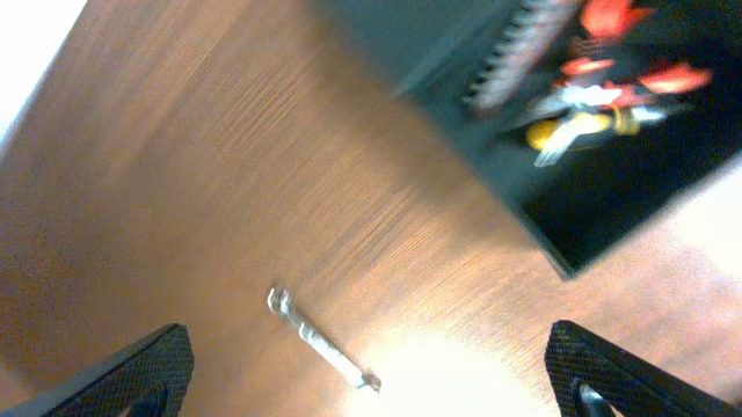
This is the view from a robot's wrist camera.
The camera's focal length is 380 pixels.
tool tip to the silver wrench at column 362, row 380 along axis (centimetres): 22
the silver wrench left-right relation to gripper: left
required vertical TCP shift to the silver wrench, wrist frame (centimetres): down by 28
